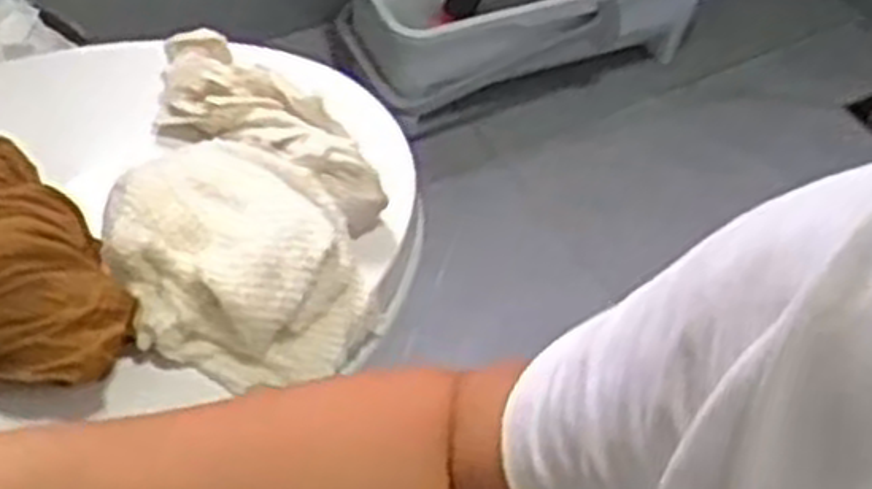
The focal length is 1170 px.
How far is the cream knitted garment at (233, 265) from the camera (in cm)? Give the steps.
Endpoints: (103, 257), (354, 257)
Physical size: about 15.8 cm
Size in pixels = 354 - 103 = 251 px
Distance = focal length * physical size / size in pixels = 1170 * 15.8 / 251 = 73.6 cm
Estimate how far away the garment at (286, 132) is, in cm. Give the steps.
Endpoints: (161, 76), (385, 194)
Physical size: about 17.4 cm
Size in pixels = sqrt((385 - 161)^2 + (194 - 76)^2) = 253 px
Distance = focal length * physical size / size in pixels = 1170 * 17.4 / 253 = 80.5 cm
